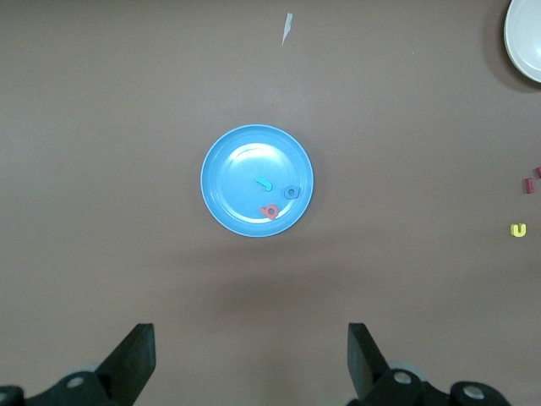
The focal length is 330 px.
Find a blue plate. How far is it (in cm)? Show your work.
Position in the image: (256, 172)
Edges: (200, 180), (313, 180)
Span in the image = 313 - 200 = 113 px
True span ≈ 19.7 cm
Depth = focal length · true span / span in the image = 330 · 19.7 / 113 = 57.5 cm
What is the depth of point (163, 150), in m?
0.591
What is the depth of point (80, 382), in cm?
10.2
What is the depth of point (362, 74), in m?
0.575
